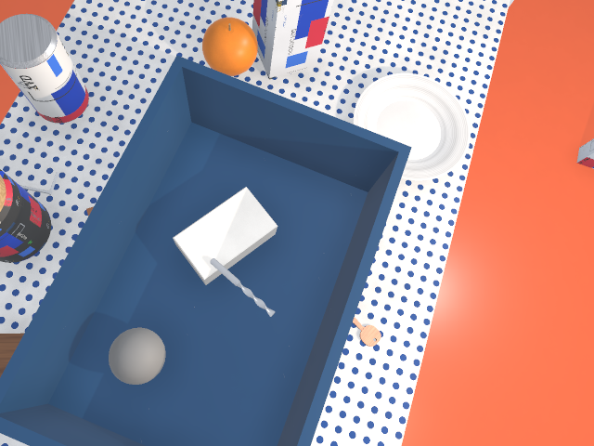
Along the camera's viewing axis, the spot at pixel <427, 135> is 63.3 cm out.
The range from the camera to the spot at pixel <74, 385> is 49.5 cm.
Subtracting the depth of the key located at <368, 334> from that of the plate located at <417, 122> gives 8.7 cm.
The z-distance from the camera to the spot at pixel <128, 323> is 51.9 cm.
The distance from the key located at <368, 334> to the spot at pixel <427, 135> is 27.0 cm.
Comparing how far the spot at pixel <271, 48> and the spot at pixel <390, 19> are from the camera, the farther is the spot at pixel <390, 19>.
